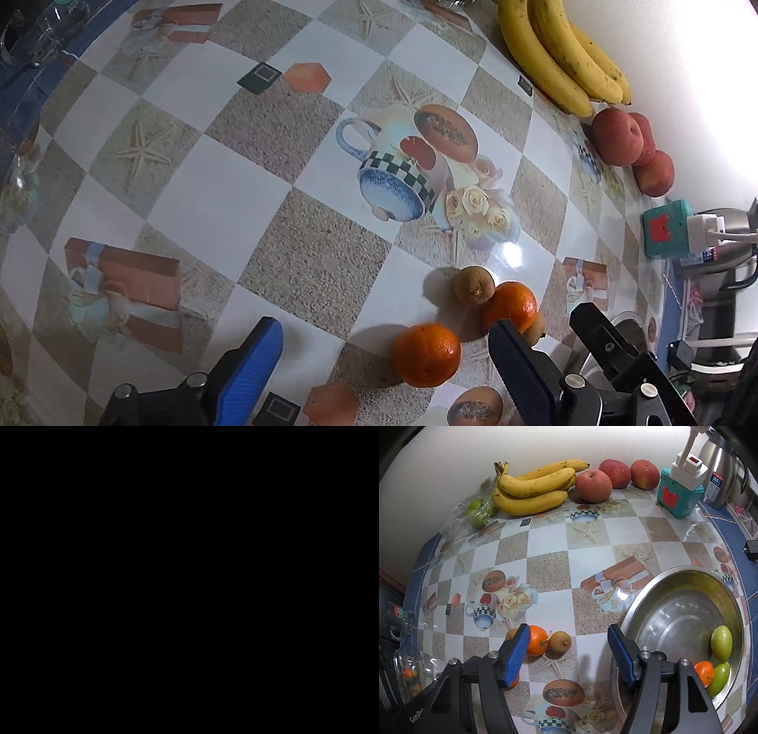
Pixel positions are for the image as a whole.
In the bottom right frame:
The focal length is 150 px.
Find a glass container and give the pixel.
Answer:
(409, 675)

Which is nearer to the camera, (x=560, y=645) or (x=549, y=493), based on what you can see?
(x=560, y=645)

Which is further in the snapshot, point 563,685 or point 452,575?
point 452,575

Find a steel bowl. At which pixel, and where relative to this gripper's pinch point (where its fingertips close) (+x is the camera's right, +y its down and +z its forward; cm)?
[675, 606], offset (14.5, -1.3, 2.8)

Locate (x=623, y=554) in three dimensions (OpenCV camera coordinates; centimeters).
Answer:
(8.1, -4.9, 19.7)

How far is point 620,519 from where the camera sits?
22.1 centimetres

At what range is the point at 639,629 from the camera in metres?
0.154

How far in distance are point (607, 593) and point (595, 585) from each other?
0.058 ft

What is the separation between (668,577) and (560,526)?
0.617ft

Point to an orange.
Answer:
[705, 671]

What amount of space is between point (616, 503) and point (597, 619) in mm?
225

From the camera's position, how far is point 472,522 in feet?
0.868

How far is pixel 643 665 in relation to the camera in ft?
0.214

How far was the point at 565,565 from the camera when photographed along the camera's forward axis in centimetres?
20.6

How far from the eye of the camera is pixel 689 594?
0.504 ft

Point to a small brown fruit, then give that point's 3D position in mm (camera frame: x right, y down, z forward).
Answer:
(560, 644), at (-8, 60, 150)

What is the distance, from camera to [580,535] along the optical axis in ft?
0.726

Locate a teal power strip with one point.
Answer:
[677, 494]

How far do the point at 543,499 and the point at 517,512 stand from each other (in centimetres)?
6.3

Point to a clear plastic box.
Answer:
[479,511]

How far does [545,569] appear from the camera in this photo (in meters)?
0.210

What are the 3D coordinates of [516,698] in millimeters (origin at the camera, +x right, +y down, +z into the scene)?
(-72, 151, 151)
